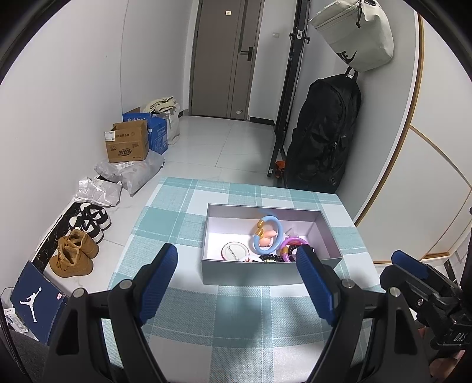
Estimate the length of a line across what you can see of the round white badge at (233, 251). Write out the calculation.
Physical span ≈ 4.3 cm
Endpoints: (221, 251), (249, 251)
Span in the image = 249 - 221 = 28 px
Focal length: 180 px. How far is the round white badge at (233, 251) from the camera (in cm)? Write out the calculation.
Depth = focal length · physical span / span in the image = 180 · 4.3 / 28 = 27.6 cm
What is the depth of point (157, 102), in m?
1.219
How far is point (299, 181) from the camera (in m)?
0.594
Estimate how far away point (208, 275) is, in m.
0.208
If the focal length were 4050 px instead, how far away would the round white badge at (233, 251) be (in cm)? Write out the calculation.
Depth = focal length · physical span / span in the image = 4050 · 4.3 / 28 = 622.0 cm
